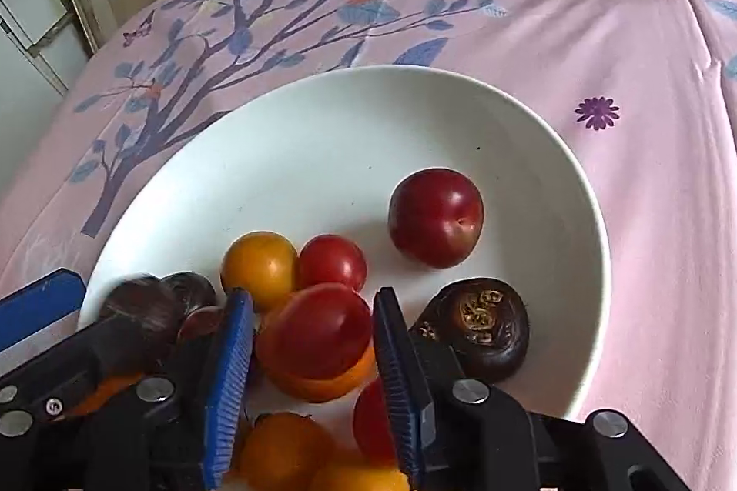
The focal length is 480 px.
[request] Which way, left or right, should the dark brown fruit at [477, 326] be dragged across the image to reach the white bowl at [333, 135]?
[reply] Left
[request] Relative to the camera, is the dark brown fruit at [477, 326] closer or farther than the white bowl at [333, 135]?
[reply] Closer
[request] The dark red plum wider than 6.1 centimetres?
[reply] No
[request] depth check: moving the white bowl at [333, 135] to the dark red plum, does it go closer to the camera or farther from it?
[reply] Closer
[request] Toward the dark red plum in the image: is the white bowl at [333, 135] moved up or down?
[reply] Down
